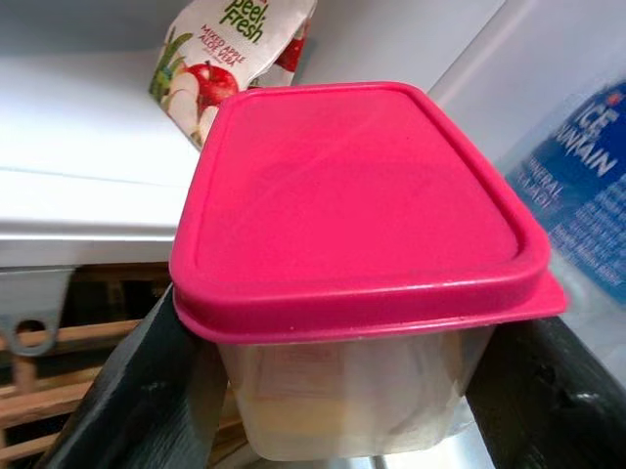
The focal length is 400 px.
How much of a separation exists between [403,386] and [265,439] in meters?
0.04

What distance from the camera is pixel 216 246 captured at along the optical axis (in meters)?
0.07

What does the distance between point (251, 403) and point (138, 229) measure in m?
0.15

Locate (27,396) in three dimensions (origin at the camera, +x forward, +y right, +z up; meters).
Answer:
(0.178, -0.126, -0.074)

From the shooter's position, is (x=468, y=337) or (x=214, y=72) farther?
(x=214, y=72)

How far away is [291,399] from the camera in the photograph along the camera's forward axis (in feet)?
0.27

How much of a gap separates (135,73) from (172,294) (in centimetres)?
27.5

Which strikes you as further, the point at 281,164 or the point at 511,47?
the point at 511,47

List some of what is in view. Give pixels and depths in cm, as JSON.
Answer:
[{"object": "pink lid", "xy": [356, 196], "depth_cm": 7.5}]

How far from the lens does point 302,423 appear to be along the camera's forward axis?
0.299 feet

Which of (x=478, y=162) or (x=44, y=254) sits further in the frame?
(x=44, y=254)

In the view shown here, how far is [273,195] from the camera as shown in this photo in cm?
7.6

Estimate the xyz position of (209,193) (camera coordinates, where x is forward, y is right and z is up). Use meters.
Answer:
(0.076, -0.019, 0.007)

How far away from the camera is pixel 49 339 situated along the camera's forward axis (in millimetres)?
187

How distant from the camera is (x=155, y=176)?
0.23m

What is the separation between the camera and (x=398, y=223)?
69 millimetres

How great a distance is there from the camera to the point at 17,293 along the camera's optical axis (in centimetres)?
18.3

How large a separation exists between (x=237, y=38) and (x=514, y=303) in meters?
0.25
